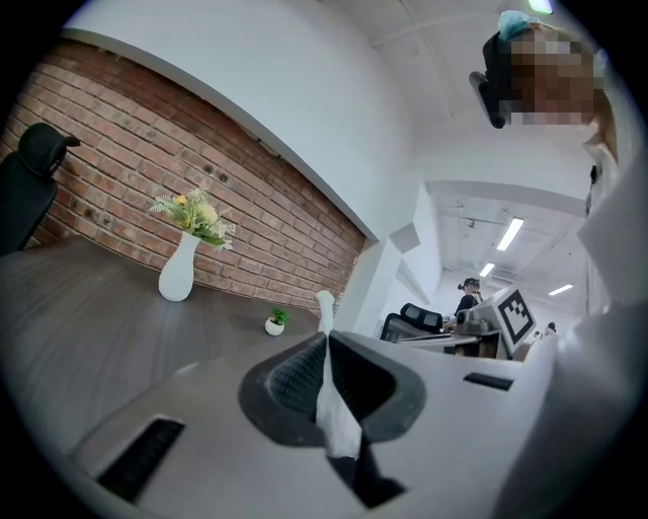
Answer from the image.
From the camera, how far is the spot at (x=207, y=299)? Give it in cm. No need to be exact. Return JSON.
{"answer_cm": 45}
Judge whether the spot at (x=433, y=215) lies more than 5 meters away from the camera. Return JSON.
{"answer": false}
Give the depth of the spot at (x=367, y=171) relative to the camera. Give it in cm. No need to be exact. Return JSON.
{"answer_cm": 89}
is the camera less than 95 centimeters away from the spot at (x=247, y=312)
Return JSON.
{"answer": true}
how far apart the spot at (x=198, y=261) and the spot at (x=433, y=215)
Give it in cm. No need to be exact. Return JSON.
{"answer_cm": 333}
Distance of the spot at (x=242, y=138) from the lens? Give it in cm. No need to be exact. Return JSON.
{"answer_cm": 51}
